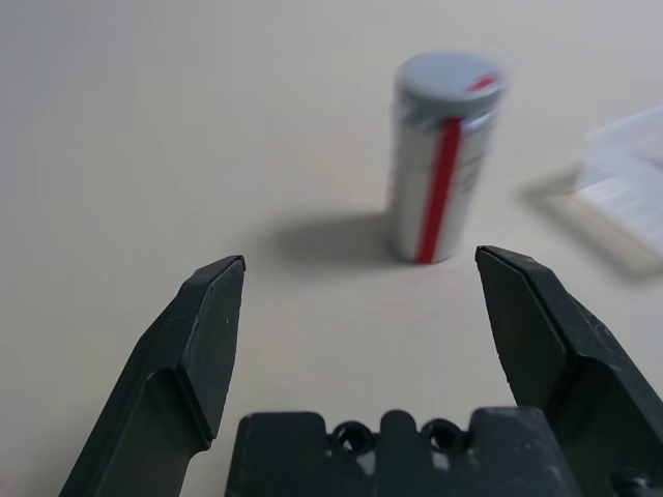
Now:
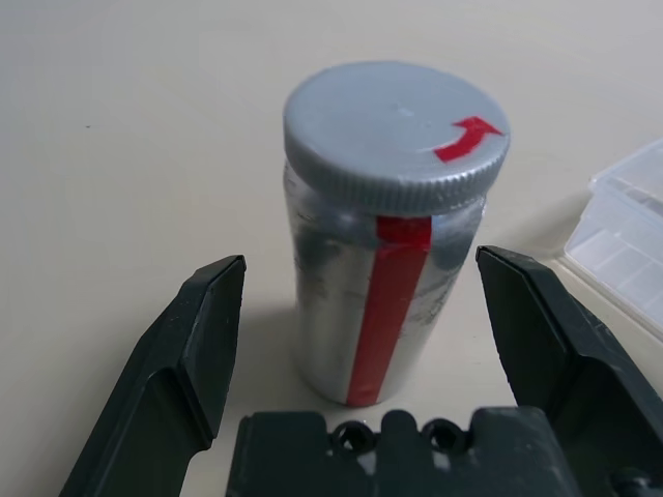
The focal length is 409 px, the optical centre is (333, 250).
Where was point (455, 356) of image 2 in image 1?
hidden
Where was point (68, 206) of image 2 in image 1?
[239, 162]
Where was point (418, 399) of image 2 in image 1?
[472, 281]
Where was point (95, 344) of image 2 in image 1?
[268, 238]
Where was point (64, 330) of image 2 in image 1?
[249, 230]
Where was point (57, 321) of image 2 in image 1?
[244, 225]
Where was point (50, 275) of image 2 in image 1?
[235, 201]
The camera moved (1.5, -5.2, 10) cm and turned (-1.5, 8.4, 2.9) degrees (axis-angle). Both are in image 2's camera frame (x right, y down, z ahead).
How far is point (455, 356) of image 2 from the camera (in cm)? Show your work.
Match in image 1: hidden, so can't triangulate
Estimated depth ≈ 18.2 cm
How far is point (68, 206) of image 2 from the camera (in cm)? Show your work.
Match in image 1: (239, 162)
Lens distortion: small
Without the rotation = (239, 162) rotated by (1.5, -8.4, -2.9) degrees = (167, 153)
Disparity in x = 167 - 68 = 99 px
Pixels from centre = 167 - 333 = -166 px
Depth = (focal length × move right - pixels from centre × move ahead) / disparity = (409 × 1.5 - (-166) × 10) / 99 = (613.5 - (-1660)) / 99 = 2273.5 / 99 = 23.0 cm
